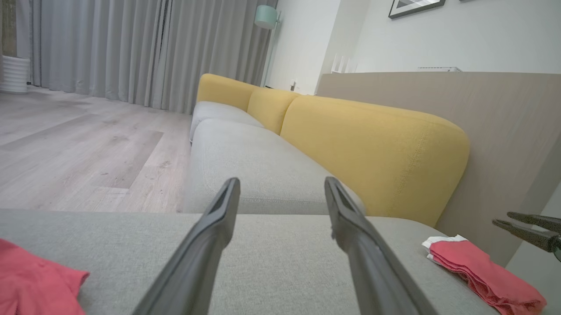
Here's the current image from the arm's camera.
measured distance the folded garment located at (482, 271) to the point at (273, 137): 42.8 inches
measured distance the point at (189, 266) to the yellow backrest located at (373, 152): 32.9 inches
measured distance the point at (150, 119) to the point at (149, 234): 99.6 inches
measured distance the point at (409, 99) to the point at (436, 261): 35.4 inches
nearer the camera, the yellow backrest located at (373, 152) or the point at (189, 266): The point at (189, 266)
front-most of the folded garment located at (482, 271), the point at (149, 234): The point at (149, 234)
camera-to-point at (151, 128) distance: 81.4 inches
